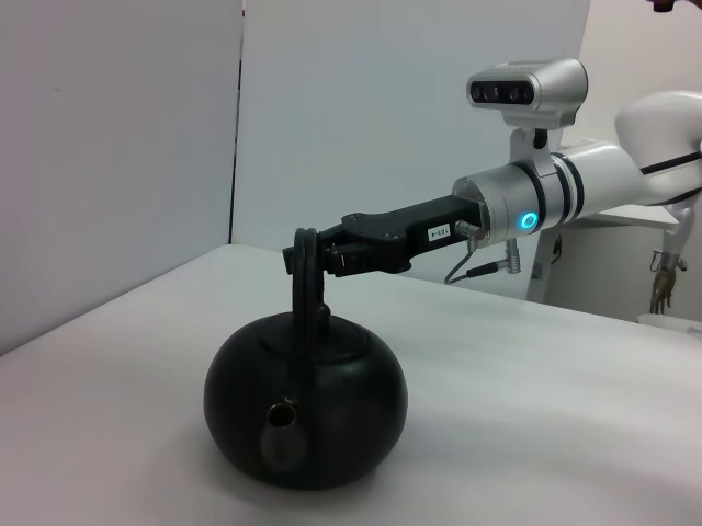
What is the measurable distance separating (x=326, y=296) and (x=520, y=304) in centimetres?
23.7

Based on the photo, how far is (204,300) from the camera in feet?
2.337

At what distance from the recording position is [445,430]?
1.673 feet

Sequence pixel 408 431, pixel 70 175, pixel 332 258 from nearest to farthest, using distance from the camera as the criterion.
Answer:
pixel 332 258
pixel 408 431
pixel 70 175

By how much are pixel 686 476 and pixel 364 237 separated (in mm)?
291

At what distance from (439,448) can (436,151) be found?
434 millimetres

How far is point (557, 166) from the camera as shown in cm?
49.2

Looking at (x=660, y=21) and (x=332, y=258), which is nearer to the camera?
(x=332, y=258)

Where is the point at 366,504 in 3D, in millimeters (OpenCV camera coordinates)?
(15, 149, 417)

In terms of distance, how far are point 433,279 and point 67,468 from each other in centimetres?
54.0

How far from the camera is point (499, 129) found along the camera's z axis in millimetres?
793

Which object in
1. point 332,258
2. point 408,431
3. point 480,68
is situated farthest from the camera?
point 480,68

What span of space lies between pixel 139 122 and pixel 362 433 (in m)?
0.429

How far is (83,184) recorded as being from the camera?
612mm

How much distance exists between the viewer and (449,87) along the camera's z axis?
79.5cm

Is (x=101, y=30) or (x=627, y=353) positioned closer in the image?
(x=101, y=30)

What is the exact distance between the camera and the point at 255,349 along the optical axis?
41.1 centimetres

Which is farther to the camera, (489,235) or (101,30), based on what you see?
(101,30)

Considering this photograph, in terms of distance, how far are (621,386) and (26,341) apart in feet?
1.741

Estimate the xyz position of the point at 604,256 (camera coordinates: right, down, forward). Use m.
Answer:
(0.803, -0.026, 2.067)

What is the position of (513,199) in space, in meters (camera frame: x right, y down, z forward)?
(0.122, -0.047, 0.479)

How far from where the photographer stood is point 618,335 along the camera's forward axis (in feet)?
2.418

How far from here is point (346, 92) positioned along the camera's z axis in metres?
0.832
